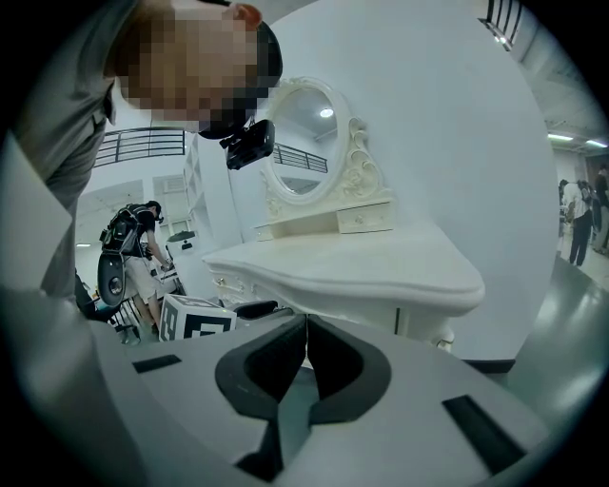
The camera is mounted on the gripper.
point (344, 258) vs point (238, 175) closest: Point (344, 258).
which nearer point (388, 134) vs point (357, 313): Point (357, 313).
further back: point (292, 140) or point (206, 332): Point (292, 140).
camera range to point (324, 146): 56.6 cm.
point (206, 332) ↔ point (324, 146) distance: 71.6 cm.
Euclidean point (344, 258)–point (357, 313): 9.4 cm.
